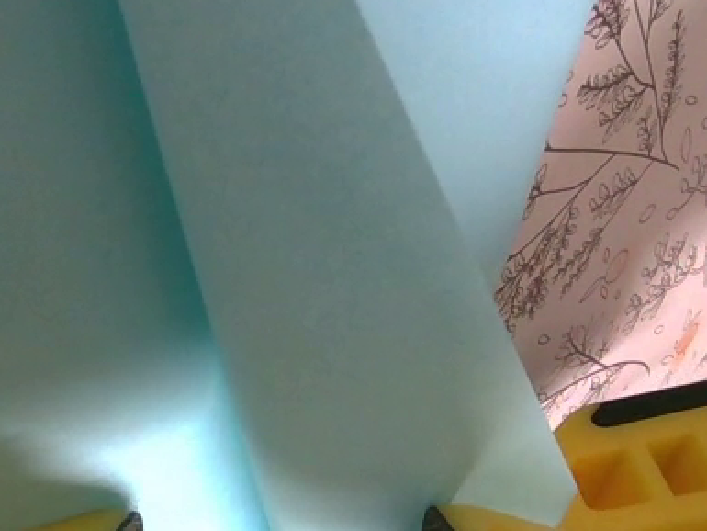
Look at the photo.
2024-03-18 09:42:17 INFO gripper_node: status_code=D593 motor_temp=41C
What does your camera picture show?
A smooth, pale blue folded sheet fills most of the close-up view, with a pink surface patterned with dark leafy branches at the right and yellow gripper parts along the bottom edge.
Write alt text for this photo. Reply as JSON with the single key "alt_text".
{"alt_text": "Close-up of a pale blue folded sheet beside a pink surface with a leafy branch pattern, with yellow gripper parts at the bottom."}
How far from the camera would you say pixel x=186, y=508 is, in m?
0.094 m.
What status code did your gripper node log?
D593
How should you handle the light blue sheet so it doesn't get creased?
Grip it gently by an edge.
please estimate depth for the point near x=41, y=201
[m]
Looks like 0.063 m.
